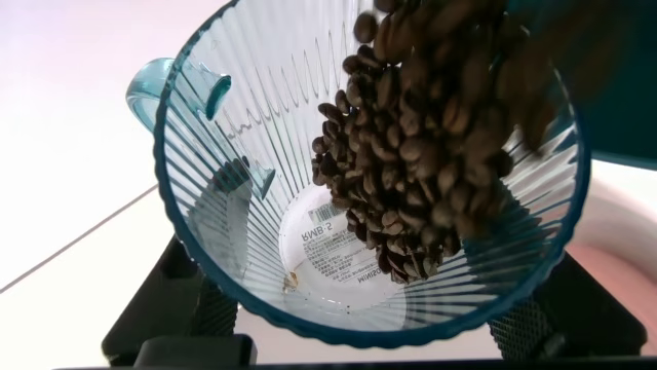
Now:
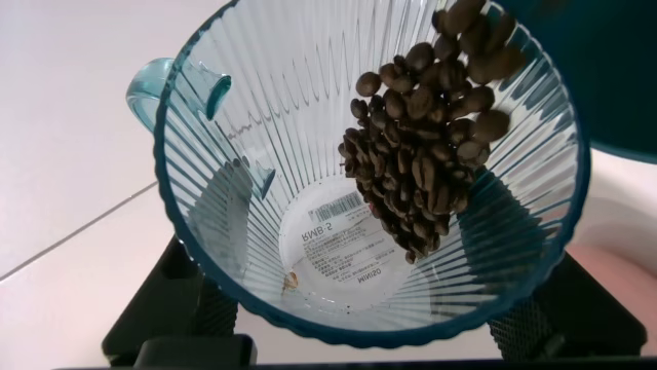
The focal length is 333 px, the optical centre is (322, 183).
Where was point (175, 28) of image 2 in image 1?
[157, 42]
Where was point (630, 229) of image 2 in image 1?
[614, 225]
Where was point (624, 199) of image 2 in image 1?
[605, 195]
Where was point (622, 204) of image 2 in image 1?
[604, 199]
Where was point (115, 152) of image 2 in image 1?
[101, 168]
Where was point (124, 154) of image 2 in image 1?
[110, 169]
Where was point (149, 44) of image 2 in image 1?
[132, 59]
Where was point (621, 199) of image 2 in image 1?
[603, 195]
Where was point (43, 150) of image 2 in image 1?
[29, 169]
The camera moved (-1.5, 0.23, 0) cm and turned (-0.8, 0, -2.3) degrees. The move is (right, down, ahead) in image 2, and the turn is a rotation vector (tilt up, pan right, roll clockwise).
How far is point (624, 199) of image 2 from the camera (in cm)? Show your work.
Match in image 1: (605, 195)
Lens distortion: small
Without the rotation = (605, 195) rotated by (0.8, 0, 2.3) degrees = (604, 202)
Parallax in x = 604 - 624 = -20 px
Pixels from centre = 604 - 322 = 282 px
Depth = (focal length * move right - pixels from centre * move ahead) / parallax = (333 * (-1.5) - 282 * 0) / (-20) = (-499.5 - 0) / (-20) = -499.5 / (-20) = 25.0 cm
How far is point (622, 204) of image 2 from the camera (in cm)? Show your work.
Match in image 1: (604, 199)
Lens distortion: small
Without the rotation = (604, 199) rotated by (0.8, 0, 2.3) degrees = (603, 206)
Parallax in x = 603 - 622 = -19 px
Pixels from centre = 603 - 322 = 281 px
Depth = (focal length * move right - pixels from centre * move ahead) / parallax = (333 * (-1.5) - 281 * 0) / (-19) = (-499.5 - 0) / (-19) = -499.5 / (-19) = 26.3 cm
